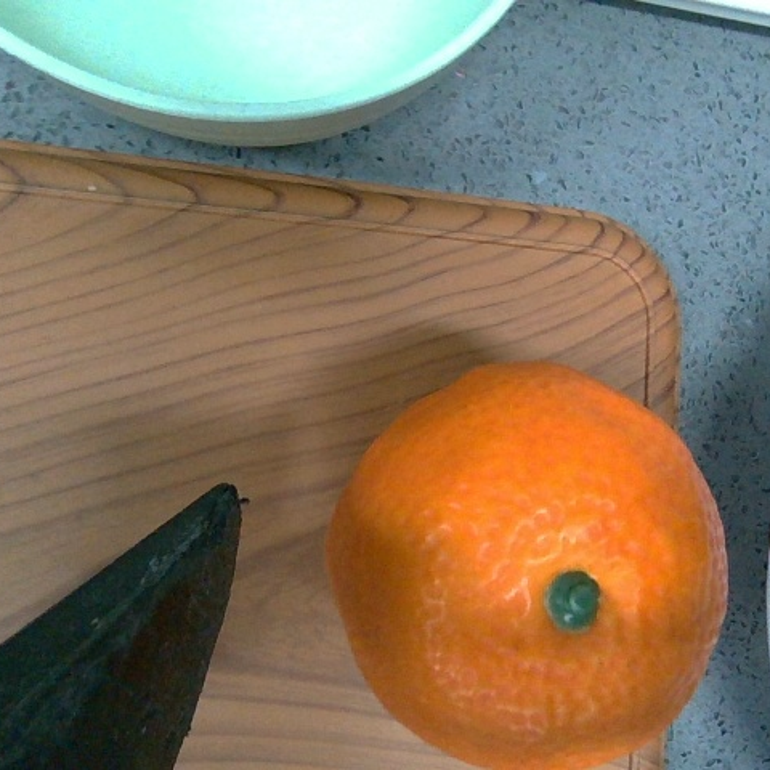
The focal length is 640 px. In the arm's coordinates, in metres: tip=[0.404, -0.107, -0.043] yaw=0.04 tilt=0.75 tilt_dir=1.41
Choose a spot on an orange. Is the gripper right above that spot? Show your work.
Orange: pixel (528, 557)
Spot straight below the gripper: (505, 511)
Gap right in the image ≈ 0.002 m
Gap up in the image ≈ -0.007 m
Image right, in the arm's axes = (cos(yaw), sin(yaw)) = (cos(0.04), sin(0.04)) = (0.999, 0.040)
Image up, in the arm's axes = (-sin(yaw), cos(yaw)) = (-0.040, 0.999)
Move = gap right * image right + gap up * image up = 0.002 * (0.999, 0.040) + (-0.007) * (-0.040, 0.999) = (0.002, -0.007) m
Target = tip + move = (0.404, -0.107) + (0.002, -0.007) = (0.406, -0.114) m
Distance to move = sqrt(0.002^2 + (-0.007)^2) = 0.007 m
Lined up (within 0.02 m)? 0.007 < 0.02, so yes
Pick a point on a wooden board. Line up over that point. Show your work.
Wooden board: pixel (154, 332)
Spot straight below the gripper: (505, 511)
Gap right in the image ≈ -0.068 m
Gap up in the image ≈ 0.041 m
Image right, in the arm's axes = (cos(yaw), sin(yaw)) = (cos(0.04), sin(0.04)) = (0.999, 0.040)
Image up, in the arm's axes = (-sin(yaw), cos(yaw)) = (-0.040, 0.999)
Move = gap right * image right + gap up * image up = -0.068 * (0.999, 0.040) + 0.041 * (-0.040, 0.999) = (-0.070, 0.038) m
Target = tip + move = (0.404, -0.107) + (-0.070, 0.038) = (0.334, -0.069) m
Distance to move = sqrt((-0.070)^2 + 0.038^2) = 0.080 m
Lined up already (within 0.02 m)? 0.080 >= 0.02, so no
